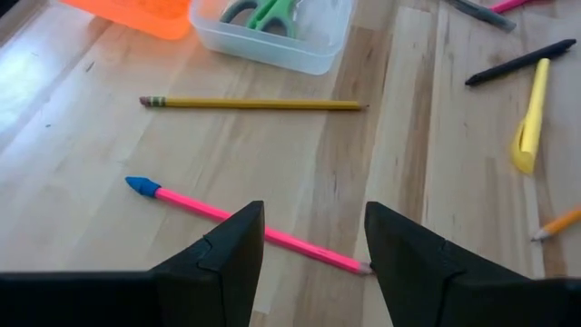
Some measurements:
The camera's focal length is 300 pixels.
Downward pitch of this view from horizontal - 63°
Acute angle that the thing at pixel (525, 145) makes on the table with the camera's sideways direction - 62°
